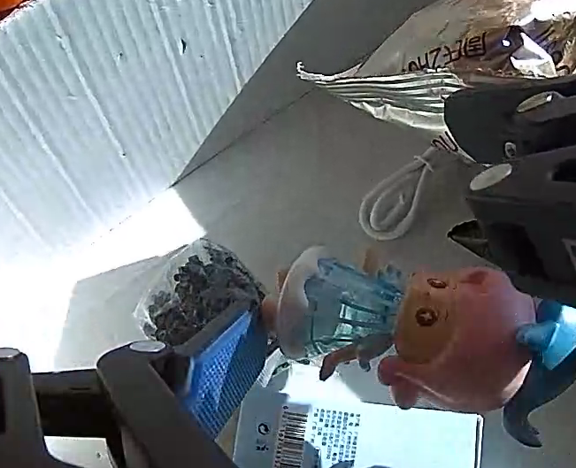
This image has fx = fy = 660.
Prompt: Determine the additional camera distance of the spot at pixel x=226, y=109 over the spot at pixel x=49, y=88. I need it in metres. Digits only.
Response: 0.059

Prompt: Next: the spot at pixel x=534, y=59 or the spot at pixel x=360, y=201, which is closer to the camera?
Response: spot at pixel x=534, y=59

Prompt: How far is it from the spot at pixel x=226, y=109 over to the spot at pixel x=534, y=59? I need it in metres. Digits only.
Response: 0.130

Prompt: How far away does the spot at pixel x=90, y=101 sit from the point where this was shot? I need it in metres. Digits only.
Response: 0.200

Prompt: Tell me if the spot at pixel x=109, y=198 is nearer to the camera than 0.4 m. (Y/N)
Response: Y

